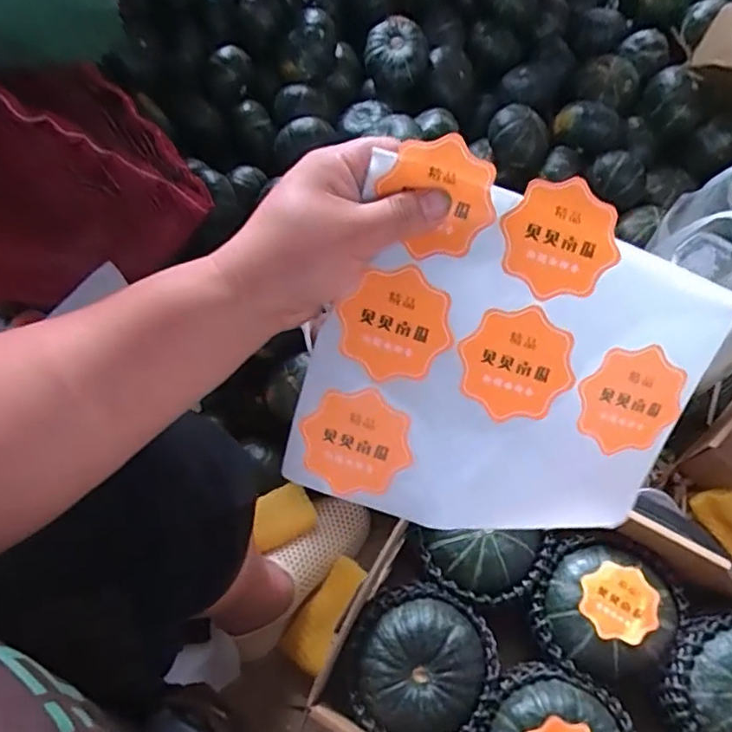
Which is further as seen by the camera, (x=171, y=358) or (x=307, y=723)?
(x=307, y=723)

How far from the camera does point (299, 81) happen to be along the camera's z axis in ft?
3.000

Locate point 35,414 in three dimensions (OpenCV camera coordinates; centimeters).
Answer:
(-15.4, 2.3, 26.8)

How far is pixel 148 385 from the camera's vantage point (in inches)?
10.99

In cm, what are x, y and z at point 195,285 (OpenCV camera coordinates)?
(-8.2, -3.8, 28.0)

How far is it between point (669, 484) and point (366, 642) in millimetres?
513

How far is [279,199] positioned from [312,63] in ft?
2.582

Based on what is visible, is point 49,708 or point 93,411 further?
point 93,411

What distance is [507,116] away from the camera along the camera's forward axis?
0.914m

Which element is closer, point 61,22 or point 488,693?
point 488,693

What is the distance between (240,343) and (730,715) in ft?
1.441

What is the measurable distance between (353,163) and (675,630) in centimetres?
42.4

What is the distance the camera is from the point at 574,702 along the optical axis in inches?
15.96

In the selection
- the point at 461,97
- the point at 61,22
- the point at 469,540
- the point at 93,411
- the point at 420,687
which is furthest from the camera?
the point at 461,97

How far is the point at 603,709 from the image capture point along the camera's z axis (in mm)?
406

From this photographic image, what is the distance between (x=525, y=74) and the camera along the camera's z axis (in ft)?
3.149

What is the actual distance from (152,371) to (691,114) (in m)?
0.930

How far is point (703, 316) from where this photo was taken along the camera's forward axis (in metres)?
0.307

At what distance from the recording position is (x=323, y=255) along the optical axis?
281 millimetres

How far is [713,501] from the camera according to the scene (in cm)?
70.1

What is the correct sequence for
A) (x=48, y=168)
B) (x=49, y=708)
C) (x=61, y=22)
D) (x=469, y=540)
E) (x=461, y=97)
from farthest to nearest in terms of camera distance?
1. (x=461, y=97)
2. (x=48, y=168)
3. (x=61, y=22)
4. (x=469, y=540)
5. (x=49, y=708)

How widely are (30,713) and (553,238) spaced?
31.4cm

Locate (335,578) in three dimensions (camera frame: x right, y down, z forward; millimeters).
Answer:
(-36, 256, 665)
